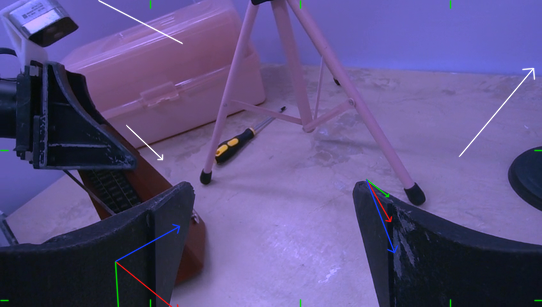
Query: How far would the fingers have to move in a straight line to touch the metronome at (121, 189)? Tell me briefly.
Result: About 0.212 metres from the metronome at (121, 189).
